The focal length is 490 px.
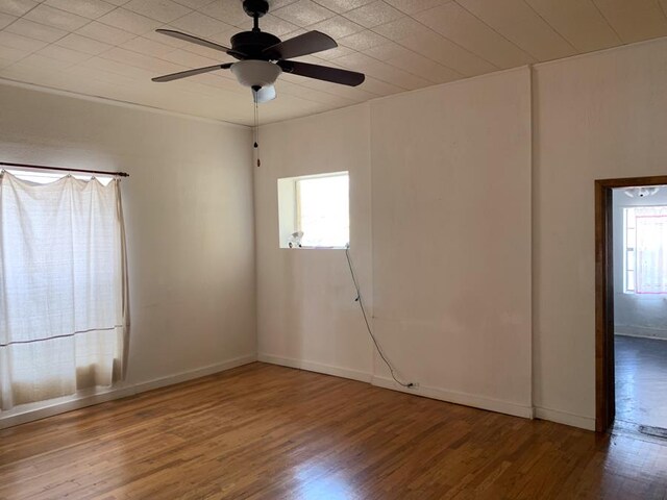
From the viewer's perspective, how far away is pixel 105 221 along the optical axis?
4.49 m

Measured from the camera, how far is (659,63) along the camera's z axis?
3.34 meters

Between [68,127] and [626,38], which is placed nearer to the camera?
[626,38]

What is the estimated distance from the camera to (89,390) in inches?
176

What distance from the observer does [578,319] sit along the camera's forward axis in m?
3.69

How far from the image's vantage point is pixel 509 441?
3490 mm

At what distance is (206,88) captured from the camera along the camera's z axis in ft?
13.8

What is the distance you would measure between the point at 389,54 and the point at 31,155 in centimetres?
302

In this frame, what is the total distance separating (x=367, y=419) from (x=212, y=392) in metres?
1.67

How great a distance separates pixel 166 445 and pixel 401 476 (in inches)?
67.6

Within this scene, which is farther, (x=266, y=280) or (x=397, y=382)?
(x=266, y=280)

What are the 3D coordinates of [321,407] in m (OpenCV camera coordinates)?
(-0.10, 1.38, 4.29)

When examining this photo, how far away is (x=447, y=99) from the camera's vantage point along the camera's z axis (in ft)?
14.0

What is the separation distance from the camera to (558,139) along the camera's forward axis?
3764 mm

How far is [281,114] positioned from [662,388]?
4.60 m

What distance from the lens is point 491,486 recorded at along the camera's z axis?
2.87 meters

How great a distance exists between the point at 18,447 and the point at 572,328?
4194mm

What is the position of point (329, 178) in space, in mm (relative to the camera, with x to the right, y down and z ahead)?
(-41, -801, 5508)

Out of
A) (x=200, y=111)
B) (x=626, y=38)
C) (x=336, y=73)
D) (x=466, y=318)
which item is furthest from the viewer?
(x=200, y=111)

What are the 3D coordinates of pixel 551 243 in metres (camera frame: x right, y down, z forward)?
(1.69, -0.05, 3.81)

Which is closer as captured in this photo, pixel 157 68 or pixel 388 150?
pixel 157 68

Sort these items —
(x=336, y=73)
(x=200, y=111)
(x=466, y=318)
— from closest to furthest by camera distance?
(x=336, y=73), (x=466, y=318), (x=200, y=111)

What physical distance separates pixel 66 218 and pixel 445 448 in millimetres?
3582
